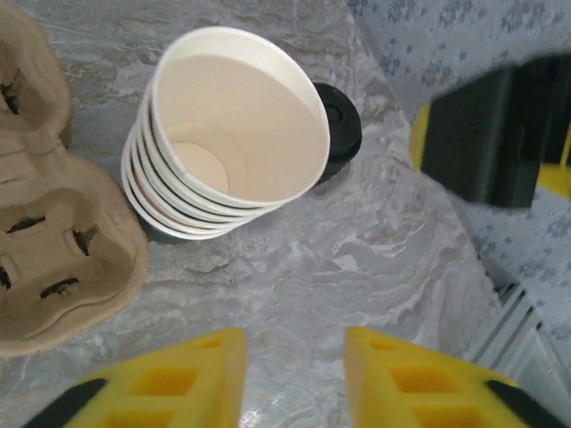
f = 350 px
(1) How much more distant from the viewpoint is the point at (505, 360) than the point at (31, 78)? [inches] A rough figure will do.
Solution: The point at (505, 360) sits 11 inches further back.
(2) Quick one: depth of the point at (461, 245)? [inches] A rough figure will do.
Solution: It's roughly 21 inches from the lens.
(3) Is it the point at (192, 274) or the point at (497, 342) that's farther from the camera?
Solution: The point at (497, 342), I'd say.
(4) Quick one: depth of the point at (378, 97)? [inches] A rough figure will do.
Solution: 20 inches, roughly.
